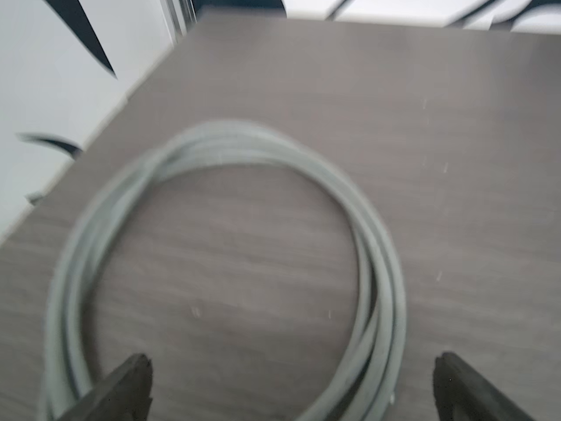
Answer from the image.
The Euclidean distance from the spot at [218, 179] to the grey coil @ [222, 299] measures 8.8cm.
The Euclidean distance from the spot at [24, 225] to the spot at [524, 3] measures 54.4cm.
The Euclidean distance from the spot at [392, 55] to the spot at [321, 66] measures 8.1cm.
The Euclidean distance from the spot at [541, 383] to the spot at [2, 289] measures 28.8cm.
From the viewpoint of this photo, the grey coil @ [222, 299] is 16.6cm away.
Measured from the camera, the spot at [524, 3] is 34.0cm away.
